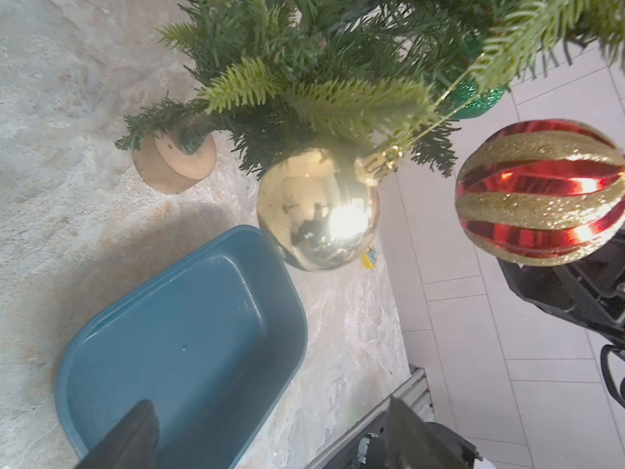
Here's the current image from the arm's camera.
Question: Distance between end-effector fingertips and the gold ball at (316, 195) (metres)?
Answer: Around 0.07 m.

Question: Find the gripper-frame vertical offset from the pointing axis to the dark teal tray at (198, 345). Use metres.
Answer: 0.17 m down.

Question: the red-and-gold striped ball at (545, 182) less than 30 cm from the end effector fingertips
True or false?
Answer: True.

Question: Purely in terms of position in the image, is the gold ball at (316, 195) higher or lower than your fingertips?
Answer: Higher.

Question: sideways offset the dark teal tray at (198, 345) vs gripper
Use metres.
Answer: 0.08 m left.

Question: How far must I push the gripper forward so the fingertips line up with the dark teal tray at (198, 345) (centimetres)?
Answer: Around 19 cm.

